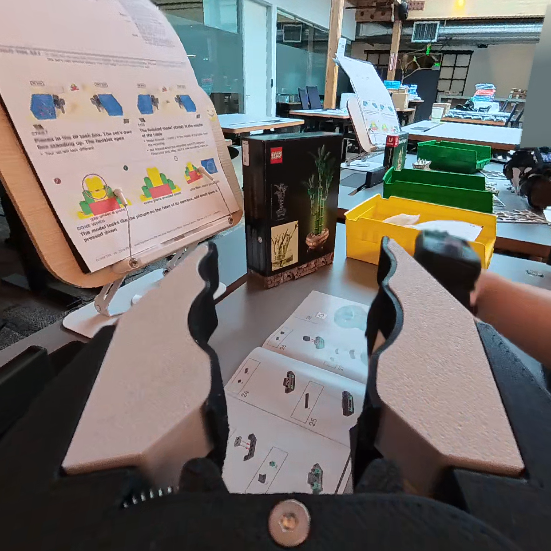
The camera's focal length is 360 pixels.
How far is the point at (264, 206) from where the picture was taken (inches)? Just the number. 23.6
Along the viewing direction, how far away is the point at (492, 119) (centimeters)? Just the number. 353.8
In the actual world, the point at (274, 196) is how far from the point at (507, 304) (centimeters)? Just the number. 37.9
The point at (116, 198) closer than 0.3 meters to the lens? No.
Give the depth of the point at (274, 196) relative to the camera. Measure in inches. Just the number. 23.7
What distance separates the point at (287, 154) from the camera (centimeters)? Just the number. 58.9
